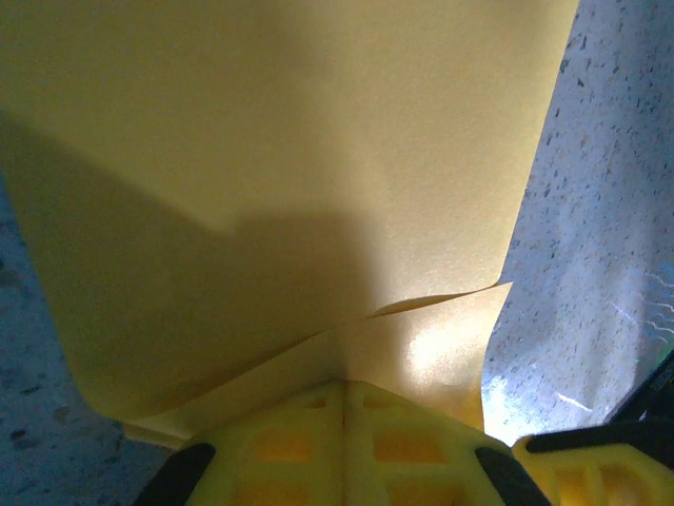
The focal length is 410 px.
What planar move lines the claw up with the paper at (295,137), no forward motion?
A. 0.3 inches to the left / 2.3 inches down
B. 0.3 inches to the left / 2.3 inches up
B
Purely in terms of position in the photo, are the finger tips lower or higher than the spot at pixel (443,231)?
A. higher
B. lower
B
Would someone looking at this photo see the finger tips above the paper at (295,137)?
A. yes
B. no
B
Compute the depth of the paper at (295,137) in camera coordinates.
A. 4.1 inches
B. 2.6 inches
B
